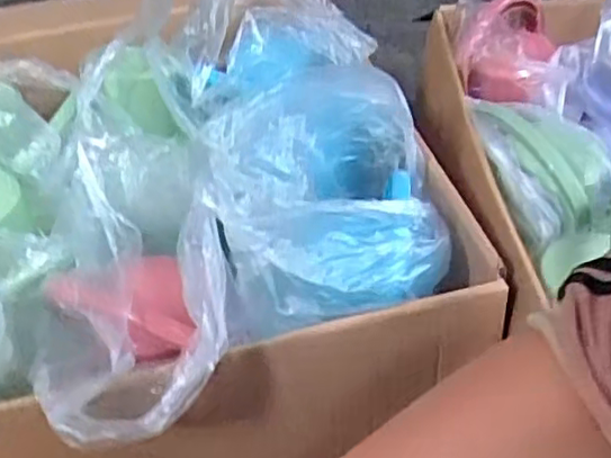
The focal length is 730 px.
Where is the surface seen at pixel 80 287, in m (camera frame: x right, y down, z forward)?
(-0.156, 0.041, 0.505)

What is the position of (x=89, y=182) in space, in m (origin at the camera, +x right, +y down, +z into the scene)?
(-0.162, -0.034, 0.549)

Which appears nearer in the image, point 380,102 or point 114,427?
point 114,427

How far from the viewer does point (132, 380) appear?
1.571 feet

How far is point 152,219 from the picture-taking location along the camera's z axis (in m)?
0.590

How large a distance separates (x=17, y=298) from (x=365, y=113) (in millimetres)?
323

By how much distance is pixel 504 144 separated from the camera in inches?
25.67

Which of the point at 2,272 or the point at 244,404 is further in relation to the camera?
the point at 2,272

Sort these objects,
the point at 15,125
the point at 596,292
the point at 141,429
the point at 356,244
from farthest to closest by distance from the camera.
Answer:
the point at 15,125 > the point at 356,244 > the point at 141,429 > the point at 596,292

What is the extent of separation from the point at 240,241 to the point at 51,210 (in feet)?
1.063

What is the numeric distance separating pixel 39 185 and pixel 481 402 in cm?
51.5

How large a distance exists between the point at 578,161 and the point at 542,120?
0.188 ft

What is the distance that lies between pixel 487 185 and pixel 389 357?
0.189 meters

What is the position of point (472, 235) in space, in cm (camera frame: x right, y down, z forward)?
(13.3, 0.6, 58.7)

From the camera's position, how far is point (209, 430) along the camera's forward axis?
0.539 meters

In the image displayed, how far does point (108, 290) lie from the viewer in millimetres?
507

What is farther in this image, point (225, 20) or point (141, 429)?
point (225, 20)

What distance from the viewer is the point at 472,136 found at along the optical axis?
673 millimetres

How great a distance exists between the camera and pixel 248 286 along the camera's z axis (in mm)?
489

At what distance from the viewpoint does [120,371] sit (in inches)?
18.68

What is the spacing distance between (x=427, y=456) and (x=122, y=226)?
0.304 m

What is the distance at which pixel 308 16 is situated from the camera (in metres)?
0.707

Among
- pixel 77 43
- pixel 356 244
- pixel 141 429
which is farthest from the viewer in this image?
pixel 77 43
